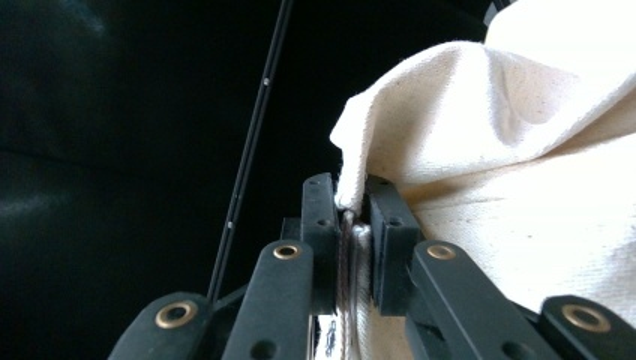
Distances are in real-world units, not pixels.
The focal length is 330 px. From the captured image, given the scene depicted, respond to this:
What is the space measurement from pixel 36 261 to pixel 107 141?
19.01 inches

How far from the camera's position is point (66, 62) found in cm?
109.3

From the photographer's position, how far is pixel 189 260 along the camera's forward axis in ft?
4.081

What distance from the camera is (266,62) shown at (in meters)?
1.224

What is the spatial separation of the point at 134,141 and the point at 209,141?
0.846 ft

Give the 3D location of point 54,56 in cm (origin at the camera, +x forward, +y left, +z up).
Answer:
(108.4, 88.0, 41.4)

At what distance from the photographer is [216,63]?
119.2 centimetres

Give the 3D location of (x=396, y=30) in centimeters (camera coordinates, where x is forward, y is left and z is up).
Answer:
(135.5, -33.1, 62.2)

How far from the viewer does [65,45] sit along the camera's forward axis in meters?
1.087

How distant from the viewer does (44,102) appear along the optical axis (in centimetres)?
109.2

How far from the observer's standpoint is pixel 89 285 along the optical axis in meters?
1.173

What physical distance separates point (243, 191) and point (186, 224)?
9.66 inches

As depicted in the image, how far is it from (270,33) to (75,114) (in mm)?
741

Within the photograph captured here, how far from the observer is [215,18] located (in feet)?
3.857

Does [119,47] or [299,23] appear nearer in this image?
[119,47]

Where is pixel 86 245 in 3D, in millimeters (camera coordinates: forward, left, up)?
(1159, 828, -235)

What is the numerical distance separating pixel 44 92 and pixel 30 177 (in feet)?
0.965

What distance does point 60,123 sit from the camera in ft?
3.635

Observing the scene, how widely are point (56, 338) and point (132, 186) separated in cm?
60.9
